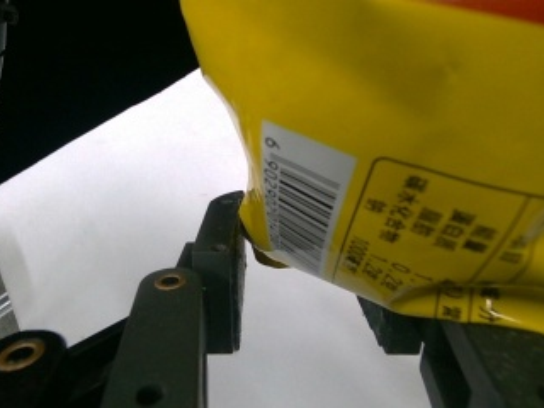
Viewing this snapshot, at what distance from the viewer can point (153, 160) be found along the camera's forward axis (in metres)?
0.349

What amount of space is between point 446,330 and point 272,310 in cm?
16.7

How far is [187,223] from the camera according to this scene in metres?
0.286

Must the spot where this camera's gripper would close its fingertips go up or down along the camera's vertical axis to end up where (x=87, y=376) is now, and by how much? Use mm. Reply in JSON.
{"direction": "down", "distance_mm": 22}

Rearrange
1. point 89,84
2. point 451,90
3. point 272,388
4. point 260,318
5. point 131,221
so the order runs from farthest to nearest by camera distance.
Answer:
point 89,84
point 131,221
point 260,318
point 272,388
point 451,90

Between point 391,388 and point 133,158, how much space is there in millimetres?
295

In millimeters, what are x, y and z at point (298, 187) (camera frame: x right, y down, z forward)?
(4, -3, 62)

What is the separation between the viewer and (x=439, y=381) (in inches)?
2.72

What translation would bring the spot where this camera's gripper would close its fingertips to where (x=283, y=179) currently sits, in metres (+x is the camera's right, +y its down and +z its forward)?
(-0.006, -0.013, -0.050)

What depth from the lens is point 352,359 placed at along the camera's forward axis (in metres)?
0.196

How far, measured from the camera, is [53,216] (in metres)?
0.328

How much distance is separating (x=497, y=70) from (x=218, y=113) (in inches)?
13.94

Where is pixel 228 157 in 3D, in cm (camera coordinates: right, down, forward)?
(-3.8, -4.1, 32.7)

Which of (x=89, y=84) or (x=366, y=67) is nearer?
(x=366, y=67)

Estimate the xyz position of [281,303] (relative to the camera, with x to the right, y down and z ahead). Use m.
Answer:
(0.006, 0.061, 0.226)

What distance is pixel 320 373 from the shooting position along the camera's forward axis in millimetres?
195

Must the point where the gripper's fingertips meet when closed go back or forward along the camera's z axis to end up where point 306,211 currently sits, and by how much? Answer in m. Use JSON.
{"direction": "back", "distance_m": 0.048}

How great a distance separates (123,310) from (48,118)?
75.9 centimetres

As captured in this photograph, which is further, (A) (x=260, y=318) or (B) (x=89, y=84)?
(B) (x=89, y=84)

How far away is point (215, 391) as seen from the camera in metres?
0.200

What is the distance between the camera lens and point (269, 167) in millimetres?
62

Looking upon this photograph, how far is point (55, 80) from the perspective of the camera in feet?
2.617

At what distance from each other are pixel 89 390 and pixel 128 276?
21.9 cm

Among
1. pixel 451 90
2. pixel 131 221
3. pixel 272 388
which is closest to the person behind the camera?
pixel 451 90

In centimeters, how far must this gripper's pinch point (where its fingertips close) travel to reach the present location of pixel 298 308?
12.2

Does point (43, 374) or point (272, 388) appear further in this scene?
point (272, 388)
